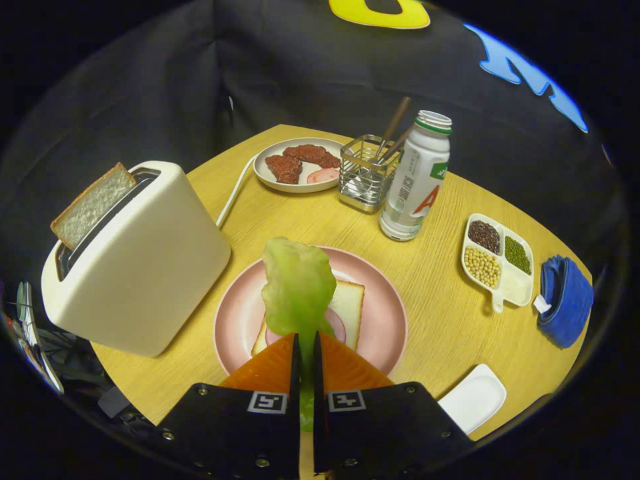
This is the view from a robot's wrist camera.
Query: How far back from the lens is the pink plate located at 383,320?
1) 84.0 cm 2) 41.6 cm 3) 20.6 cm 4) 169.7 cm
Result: 3) 20.6 cm
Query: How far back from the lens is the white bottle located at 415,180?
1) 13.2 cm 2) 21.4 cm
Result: 2) 21.4 cm
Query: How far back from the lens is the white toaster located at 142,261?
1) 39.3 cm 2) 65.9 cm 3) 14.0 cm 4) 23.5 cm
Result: 3) 14.0 cm
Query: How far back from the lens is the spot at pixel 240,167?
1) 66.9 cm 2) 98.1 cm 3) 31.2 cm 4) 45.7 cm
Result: 4) 45.7 cm
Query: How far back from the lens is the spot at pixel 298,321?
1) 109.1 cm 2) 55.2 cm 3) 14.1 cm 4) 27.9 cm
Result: 3) 14.1 cm
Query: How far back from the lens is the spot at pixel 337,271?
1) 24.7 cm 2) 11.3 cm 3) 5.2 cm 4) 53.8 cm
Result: 1) 24.7 cm
